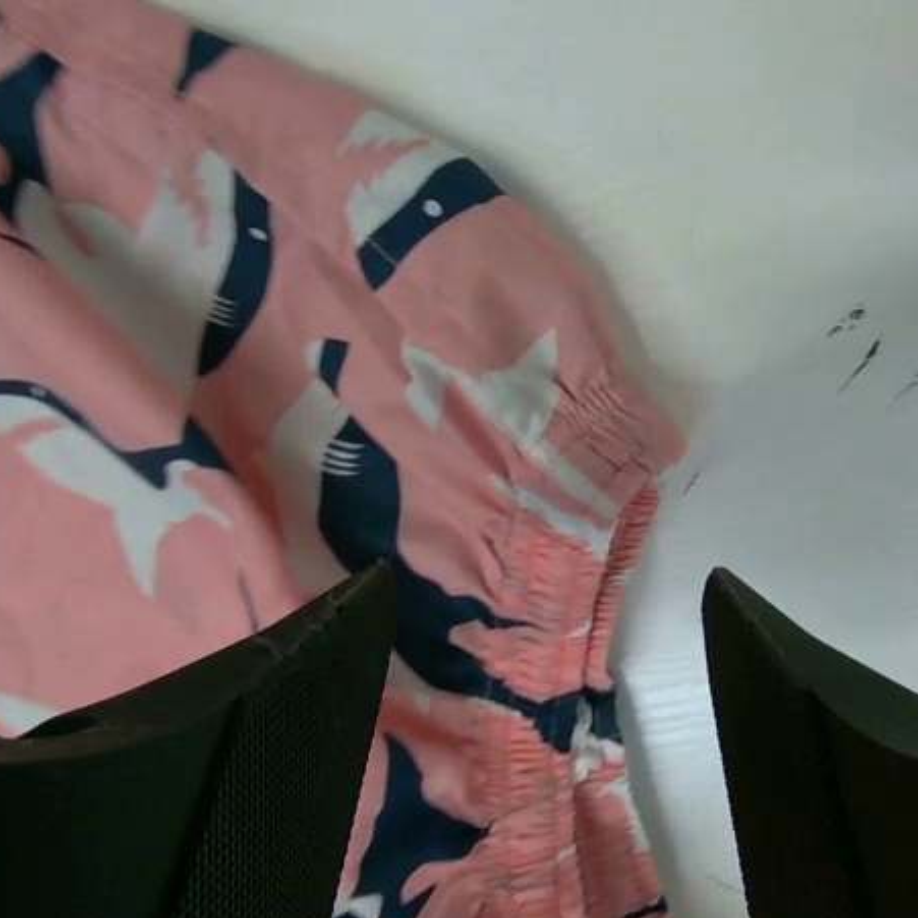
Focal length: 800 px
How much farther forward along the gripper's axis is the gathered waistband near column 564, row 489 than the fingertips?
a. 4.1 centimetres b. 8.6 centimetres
a. 4.1 centimetres
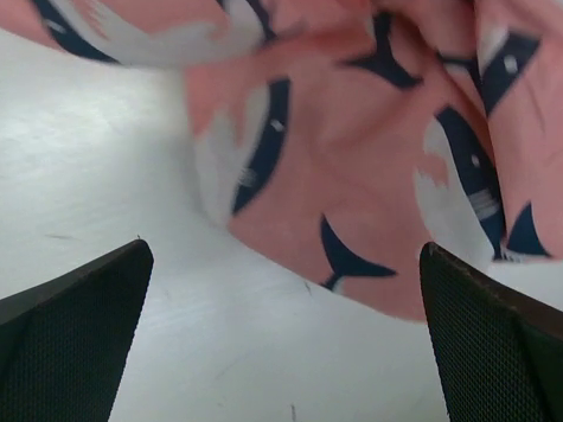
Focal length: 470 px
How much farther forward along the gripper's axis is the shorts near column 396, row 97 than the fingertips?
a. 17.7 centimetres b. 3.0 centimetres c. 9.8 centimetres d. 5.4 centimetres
c. 9.8 centimetres
